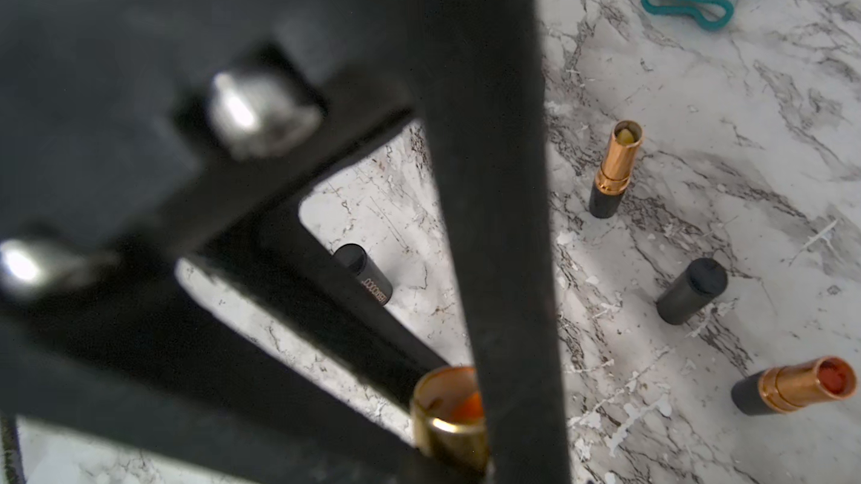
the lipstick at (x=779, y=390) grasp width: 1.9 cm
measured depth of the lipstick at (x=779, y=390): 18.4 cm
length of the lipstick at (x=779, y=390): 6.0 cm
